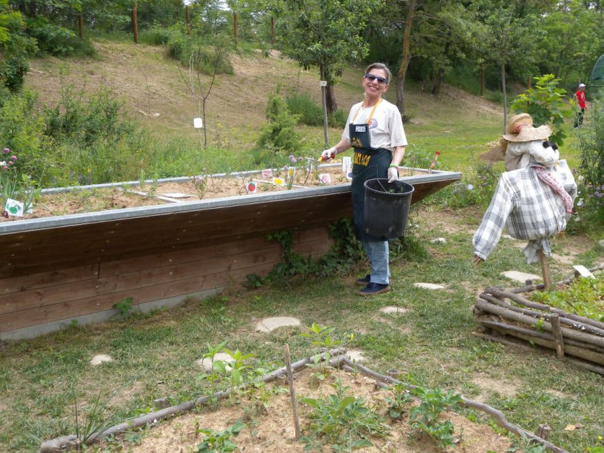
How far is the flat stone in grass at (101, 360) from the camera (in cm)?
369.9
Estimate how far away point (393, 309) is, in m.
4.73
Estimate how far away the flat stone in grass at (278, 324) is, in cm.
438.7
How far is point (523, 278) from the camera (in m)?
5.68
